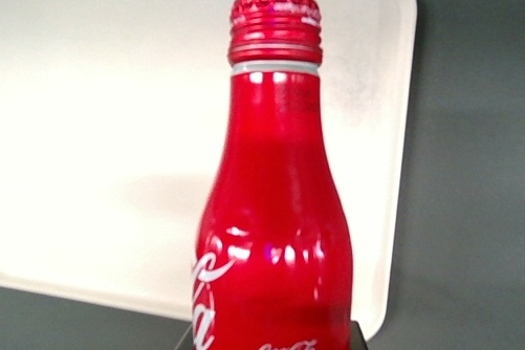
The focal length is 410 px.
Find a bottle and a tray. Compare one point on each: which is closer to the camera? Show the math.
Bottle: at (271, 274), depth: about 10.7 cm
Tray: at (92, 67), depth: about 32.0 cm
Comparison: 10.7 < 32.0
Closer: bottle
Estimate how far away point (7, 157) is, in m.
0.353
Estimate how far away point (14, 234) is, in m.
0.366
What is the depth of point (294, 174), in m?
0.112
